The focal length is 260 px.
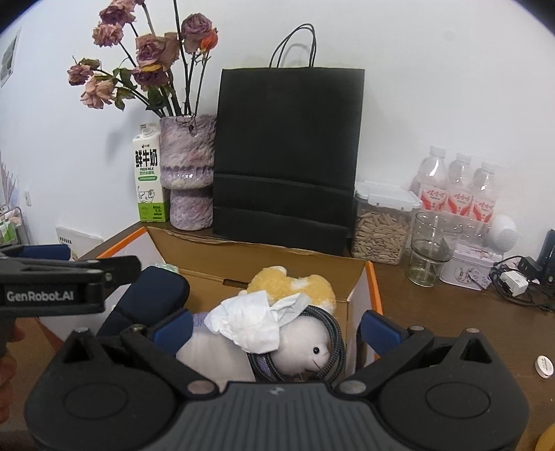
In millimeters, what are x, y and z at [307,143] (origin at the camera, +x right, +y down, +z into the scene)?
(46, -171, 387)

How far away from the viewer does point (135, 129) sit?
577mm

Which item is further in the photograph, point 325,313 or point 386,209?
point 386,209

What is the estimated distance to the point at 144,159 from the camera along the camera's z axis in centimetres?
49.4

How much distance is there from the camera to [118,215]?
0.727 meters

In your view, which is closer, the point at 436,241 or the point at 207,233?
the point at 436,241

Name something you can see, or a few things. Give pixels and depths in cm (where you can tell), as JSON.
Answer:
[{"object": "braided cable", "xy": [335, 333]}, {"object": "white plush", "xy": [305, 350], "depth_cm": 22.3}]

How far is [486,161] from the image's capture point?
0.385 m

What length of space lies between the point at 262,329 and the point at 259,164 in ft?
1.007

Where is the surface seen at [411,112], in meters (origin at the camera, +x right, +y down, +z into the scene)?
(0.259, -0.269, 0.400)

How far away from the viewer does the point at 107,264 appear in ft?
0.425

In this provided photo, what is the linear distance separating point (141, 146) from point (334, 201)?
0.427 m

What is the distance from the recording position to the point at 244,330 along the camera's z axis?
0.207m

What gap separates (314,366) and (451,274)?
1.075 feet

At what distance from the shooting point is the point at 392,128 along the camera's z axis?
1.401ft

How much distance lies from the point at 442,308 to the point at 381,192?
221 millimetres

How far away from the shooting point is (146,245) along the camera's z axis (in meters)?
0.353

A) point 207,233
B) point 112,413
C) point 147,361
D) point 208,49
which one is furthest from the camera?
point 207,233
